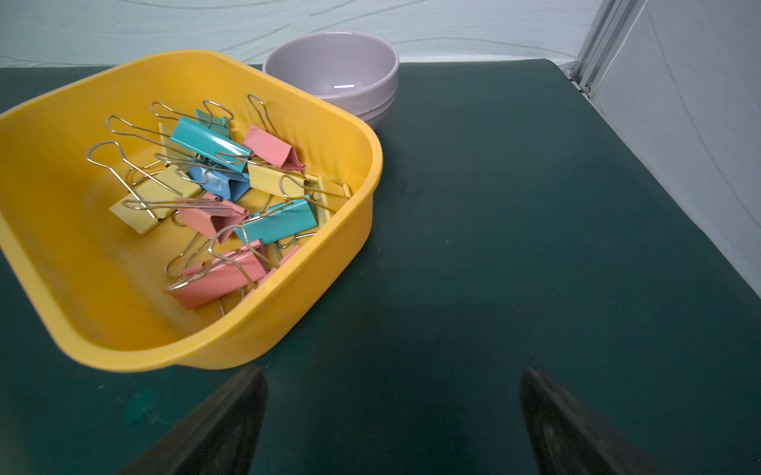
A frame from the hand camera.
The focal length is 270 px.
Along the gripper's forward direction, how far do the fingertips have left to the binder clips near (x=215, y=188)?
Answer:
14.4 centimetres.
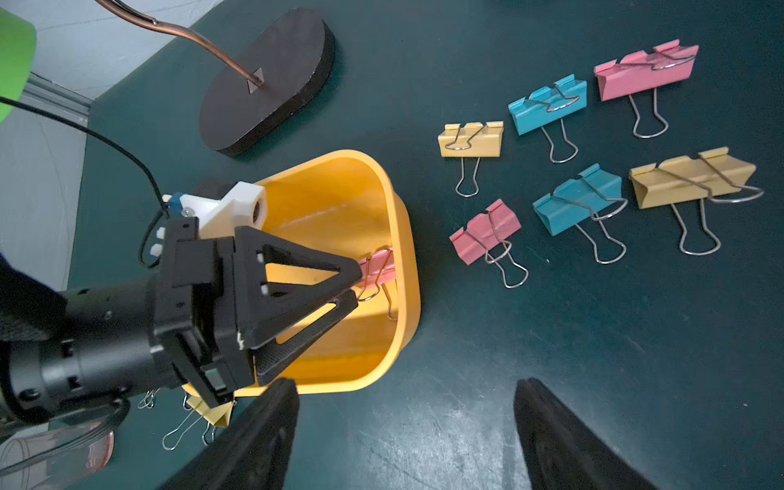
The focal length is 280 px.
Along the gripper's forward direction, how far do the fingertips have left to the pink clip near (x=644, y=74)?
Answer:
16.7 centimetres.
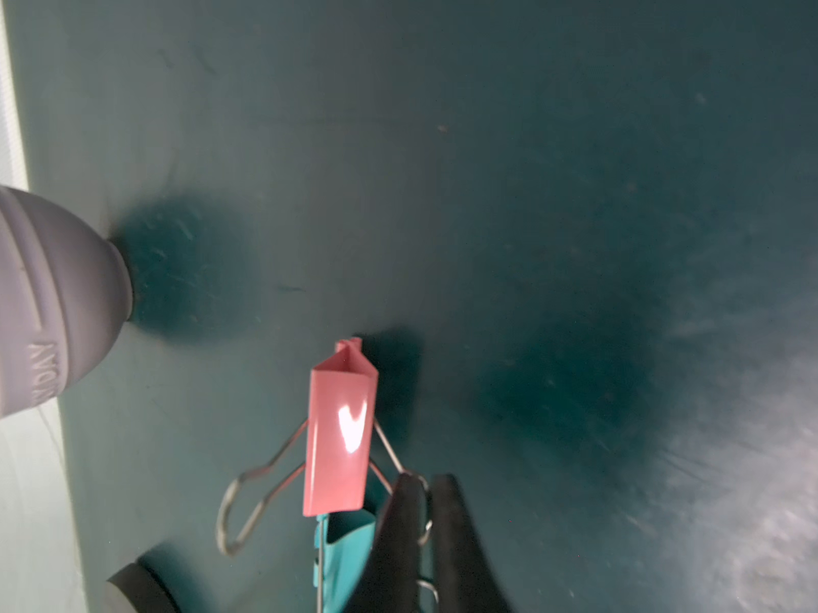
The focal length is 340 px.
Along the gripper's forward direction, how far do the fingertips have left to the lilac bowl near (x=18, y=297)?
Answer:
8.0 centimetres.
